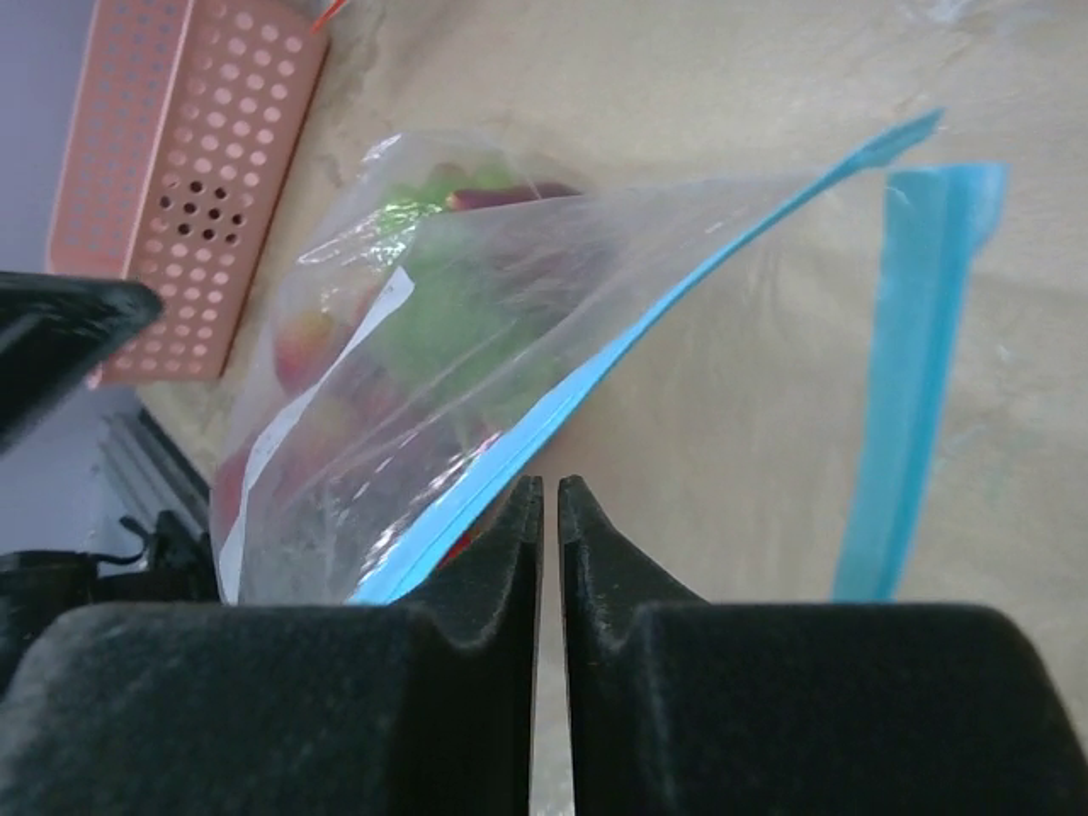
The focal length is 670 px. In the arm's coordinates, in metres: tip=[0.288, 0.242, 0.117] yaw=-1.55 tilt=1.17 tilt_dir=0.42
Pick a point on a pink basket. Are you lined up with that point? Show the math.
Pink basket: at (198, 85)
Going straight down, the gripper lands at: (759, 489)
Gap right in the image ≈ -0.297 m
Gap up in the image ≈ 0.240 m
Image right, in the arm's axes = (cos(yaw), sin(yaw)) = (cos(-1.55), sin(-1.55)) = (0.021, -1.000)
Image up, in the arm's axes = (-sin(yaw), cos(yaw)) = (1.000, 0.021)
Move = gap right × image right + gap up × image up = -0.297 × (0.021, -1.000) + 0.240 × (1.000, 0.021) = (0.234, 0.302) m
Target = tip + move = (0.288, 0.242) + (0.234, 0.302) = (0.522, 0.544) m
Distance to move = √(0.234² + 0.302²) = 0.382 m
Lined up (within 0.02 m)? 0.382 ≥ 0.02, so no
